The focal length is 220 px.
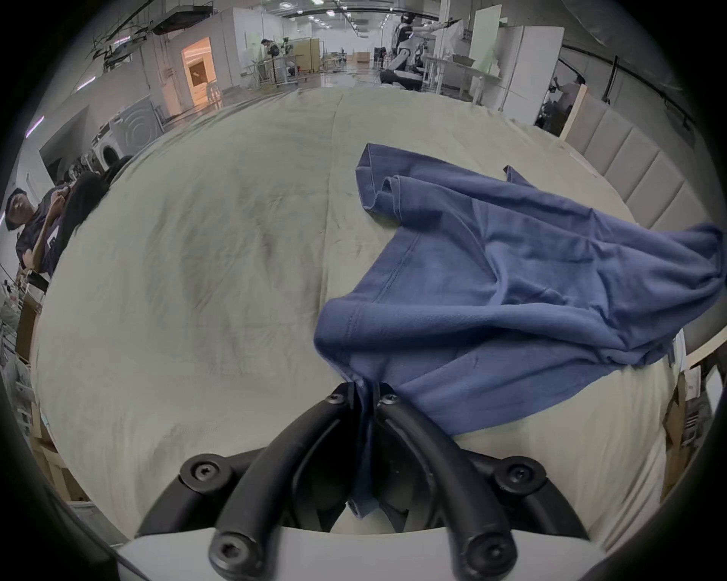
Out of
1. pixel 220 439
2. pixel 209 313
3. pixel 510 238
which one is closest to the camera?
pixel 220 439

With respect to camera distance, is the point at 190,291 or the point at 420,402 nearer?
the point at 420,402

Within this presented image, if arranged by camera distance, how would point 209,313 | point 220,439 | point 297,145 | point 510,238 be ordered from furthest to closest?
point 297,145 > point 510,238 > point 209,313 > point 220,439

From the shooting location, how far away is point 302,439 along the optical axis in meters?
0.060

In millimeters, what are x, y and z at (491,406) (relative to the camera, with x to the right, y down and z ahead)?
(81, 73, 109)

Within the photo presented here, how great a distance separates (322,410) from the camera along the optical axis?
0.079 metres

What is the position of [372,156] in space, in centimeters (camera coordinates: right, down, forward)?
(0.9, -14.0, 19.5)

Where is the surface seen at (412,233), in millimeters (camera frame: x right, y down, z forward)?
(39, -46, 166)

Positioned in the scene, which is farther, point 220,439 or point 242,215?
point 242,215

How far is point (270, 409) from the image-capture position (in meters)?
0.104

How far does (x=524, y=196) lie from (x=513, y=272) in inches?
4.17

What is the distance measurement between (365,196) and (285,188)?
88mm

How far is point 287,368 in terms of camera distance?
0.384 feet

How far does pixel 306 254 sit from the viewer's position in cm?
15.9

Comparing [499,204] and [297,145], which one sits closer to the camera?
[499,204]

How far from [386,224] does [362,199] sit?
3.6 centimetres

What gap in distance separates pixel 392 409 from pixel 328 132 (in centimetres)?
37.4

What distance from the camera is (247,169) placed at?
0.227 m

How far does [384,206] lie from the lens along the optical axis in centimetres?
17.3

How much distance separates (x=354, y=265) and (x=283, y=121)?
402 mm

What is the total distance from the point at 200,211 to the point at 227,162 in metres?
0.121

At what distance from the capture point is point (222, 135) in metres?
0.321

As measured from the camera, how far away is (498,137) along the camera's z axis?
0.355m
